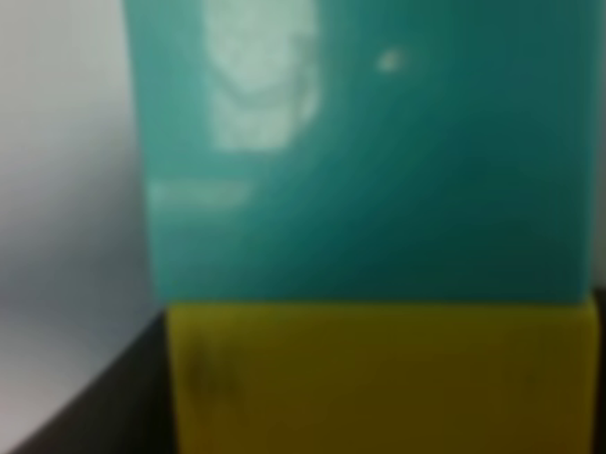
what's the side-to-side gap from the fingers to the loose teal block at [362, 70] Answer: Approximately 0.3 centimetres to the left.
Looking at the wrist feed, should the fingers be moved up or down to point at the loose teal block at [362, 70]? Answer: Up, as the camera sees it.
